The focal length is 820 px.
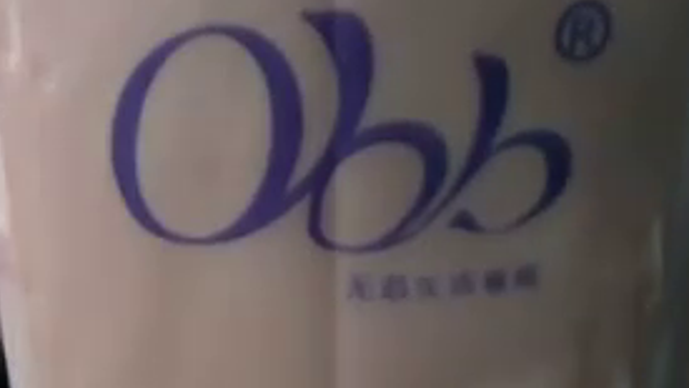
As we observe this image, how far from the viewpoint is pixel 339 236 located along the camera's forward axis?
0.06 metres

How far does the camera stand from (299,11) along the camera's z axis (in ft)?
0.18

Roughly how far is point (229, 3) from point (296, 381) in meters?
0.03

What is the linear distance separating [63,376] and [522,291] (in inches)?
1.53

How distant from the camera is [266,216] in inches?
2.39

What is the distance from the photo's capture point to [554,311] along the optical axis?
0.220 feet

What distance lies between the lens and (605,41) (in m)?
0.06

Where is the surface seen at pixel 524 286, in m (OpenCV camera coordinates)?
(0.014, 0.007, 0.066)

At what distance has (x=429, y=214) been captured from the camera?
6.2 centimetres

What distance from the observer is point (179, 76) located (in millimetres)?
58

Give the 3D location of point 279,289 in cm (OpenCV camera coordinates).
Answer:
(-0.5, 0.7, 6.2)

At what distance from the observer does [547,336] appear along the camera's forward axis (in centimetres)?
6.7

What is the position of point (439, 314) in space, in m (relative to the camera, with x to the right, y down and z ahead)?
(0.007, 0.009, 0.064)

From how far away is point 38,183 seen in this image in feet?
0.21

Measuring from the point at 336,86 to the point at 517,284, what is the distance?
0.02m
